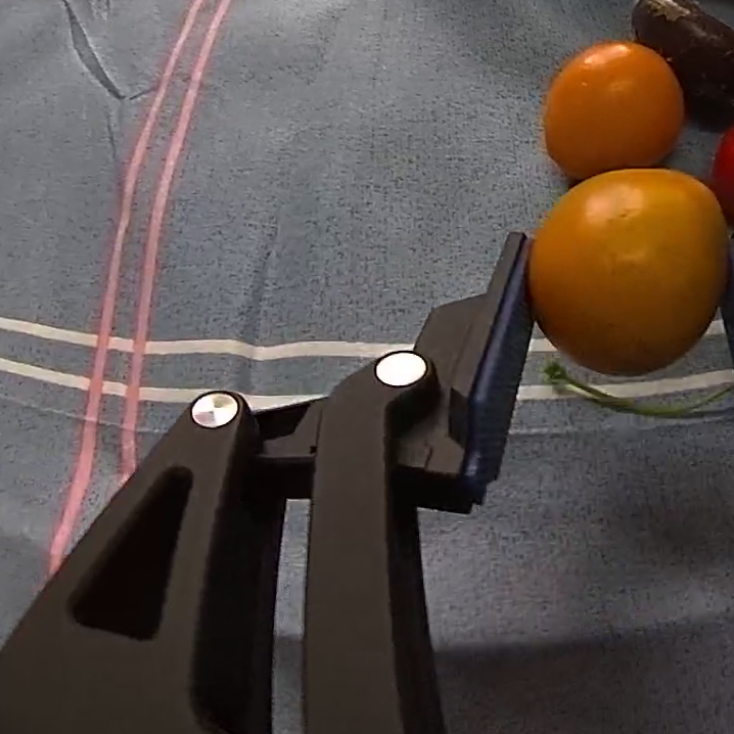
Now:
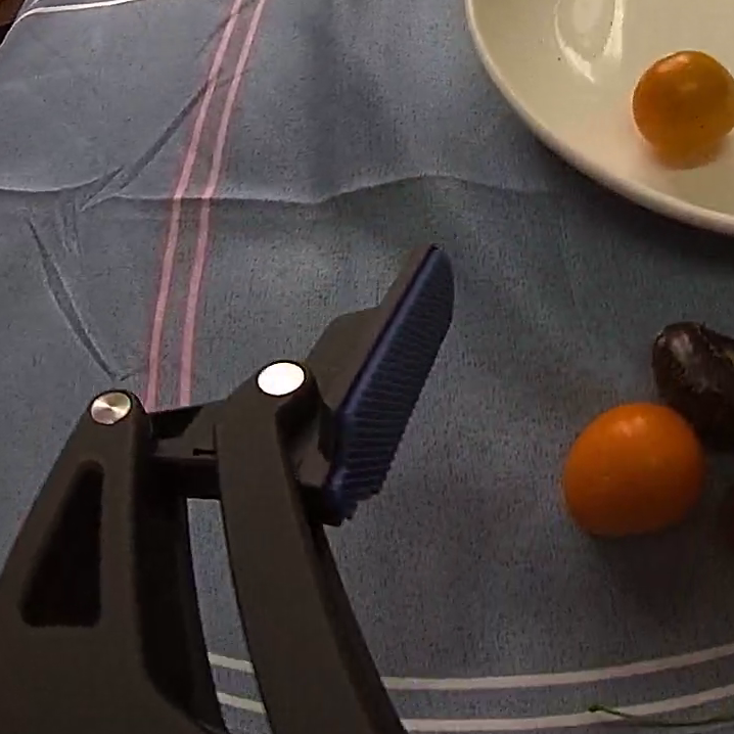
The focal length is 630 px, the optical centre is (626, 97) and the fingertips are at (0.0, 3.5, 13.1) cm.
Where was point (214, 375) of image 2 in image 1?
[222, 83]
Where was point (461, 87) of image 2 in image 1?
out of view
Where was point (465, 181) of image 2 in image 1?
out of view
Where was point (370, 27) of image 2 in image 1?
out of view
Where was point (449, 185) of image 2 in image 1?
out of view
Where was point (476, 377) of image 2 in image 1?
[469, 65]
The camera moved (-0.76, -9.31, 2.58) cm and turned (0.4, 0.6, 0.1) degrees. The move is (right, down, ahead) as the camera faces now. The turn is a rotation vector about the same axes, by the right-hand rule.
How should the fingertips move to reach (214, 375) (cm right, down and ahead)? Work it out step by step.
Same point in image 1: (222, 83)
Lens distortion: too large to triangulate
Depth ≈ 15.5 cm
Right of the camera ≈ -13.2 cm
Down from the camera ≈ 8.9 cm
From the fingertips = (right, down, depth) − fingertips = (-13.2, 8.9, 15.5) − (0.0, 3.5, 13.1) = (-13.2, 5.4, 2.4) cm
Between the fingers? no
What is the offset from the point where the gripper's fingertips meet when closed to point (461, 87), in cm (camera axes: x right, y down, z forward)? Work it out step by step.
Same point in image 1: out of view, so can't triangulate
Depth ≈ 25.1 cm
Right of the camera = (x − centre x) × depth ÷ focal length = (461 − 626) × 25.1 ÷ 630 = -6.6 cm
Down from the camera = (y − centre y) × depth ÷ focal length = (87 − 97) × 25.1 ÷ 630 = -0.4 cm
From the fingertips = (right, down, depth) − fingertips = (-6.6, -0.4, 25.1) − (0.0, 3.5, 13.1) = (-6.6, -3.9, 12.0) cm
Between the fingers? no
